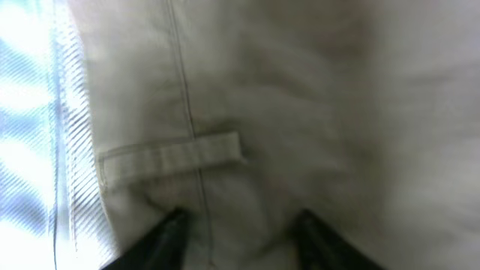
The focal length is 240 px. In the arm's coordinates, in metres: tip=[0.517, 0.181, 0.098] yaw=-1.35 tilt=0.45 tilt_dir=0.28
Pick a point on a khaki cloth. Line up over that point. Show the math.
Khaki cloth: pixel (282, 106)
Going straight down, the gripper lands at: (239, 221)
Offset right in the picture ≈ 0.016 m
Offset up in the picture ≈ 0.046 m
Picture right, in the arm's axes = (cos(yaw), sin(yaw)) = (cos(-1.35), sin(-1.35)) = (0.219, -0.976)
Picture up, in the arm's axes = (-sin(yaw), cos(yaw)) = (0.976, 0.219)
Move = offset right × picture right + offset up × picture up = 0.016 × (0.219, -0.976) + 0.046 × (0.976, 0.219) = (0.048, -0.006) m
Target = tip + move = (0.517, 0.181) + (0.048, -0.006) = (0.565, 0.175) m
Length of the move = √(0.048² + (-0.006)²) = 0.048 m
Lined up already (within 0.02 m)? 0.048 ≥ 0.02, so no
